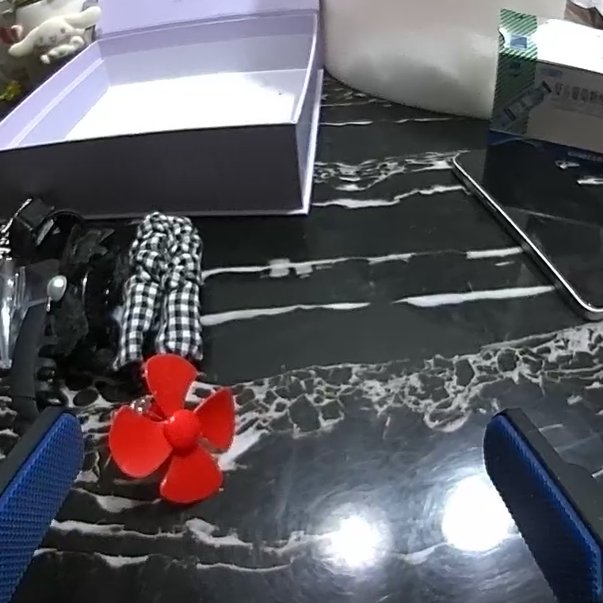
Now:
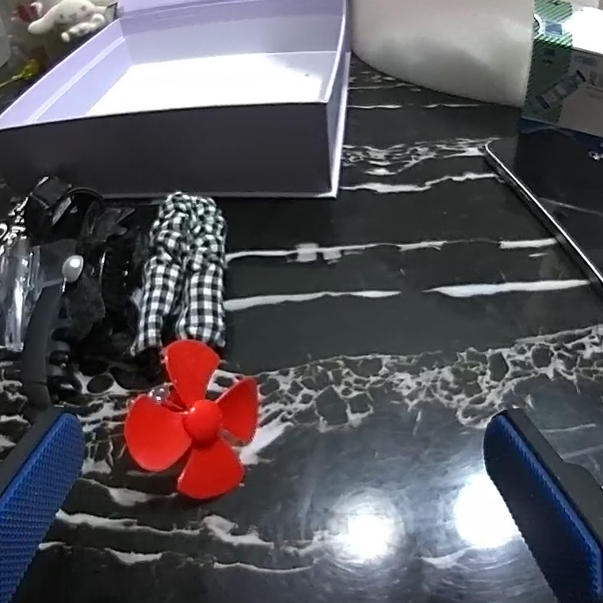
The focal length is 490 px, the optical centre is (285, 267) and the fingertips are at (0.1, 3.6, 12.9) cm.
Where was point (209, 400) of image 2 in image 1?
[187, 410]
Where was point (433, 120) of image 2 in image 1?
[404, 134]
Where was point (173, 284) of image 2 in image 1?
[152, 301]
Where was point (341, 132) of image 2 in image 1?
[312, 150]
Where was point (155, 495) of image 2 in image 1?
[140, 501]
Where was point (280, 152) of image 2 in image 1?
[252, 172]
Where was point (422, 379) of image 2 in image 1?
[391, 386]
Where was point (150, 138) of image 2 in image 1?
[127, 160]
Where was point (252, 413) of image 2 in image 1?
[229, 421]
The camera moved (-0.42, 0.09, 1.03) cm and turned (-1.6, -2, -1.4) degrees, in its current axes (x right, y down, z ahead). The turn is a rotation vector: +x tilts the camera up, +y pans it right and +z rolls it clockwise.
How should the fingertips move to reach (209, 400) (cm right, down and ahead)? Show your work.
Match in image 1: (187, 410)
Lens distortion: small
Without the rotation = (187, 410) rotated by (1.6, 2, 1.4) degrees = (202, 392)
Shift in y = 392 - 400 = -8 px, too small to triangulate
Depth by eye: about 15.6 cm
Right of the camera: about -2.5 cm
Down from the camera: about 4.4 cm
From the fingertips = (right, down, depth) - fingertips = (-2.5, 4.4, 15.6) - (0.1, 3.6, 12.9) = (-2.6, 0.8, 2.7) cm
Would the fingertips close on that exact spot? no
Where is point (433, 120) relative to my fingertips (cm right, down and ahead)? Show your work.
Match in image 1: (404, 134)
Lens distortion: too large to triangulate
Depth by eye: about 32.0 cm
Right of the camera: about 10.4 cm
Down from the camera: about -10.3 cm
From the fingertips = (right, down, depth) - fingertips = (10.4, -10.3, 32.0) - (0.1, 3.6, 12.9) = (10.3, -13.9, 19.1) cm
Would the fingertips close on that exact spot? no
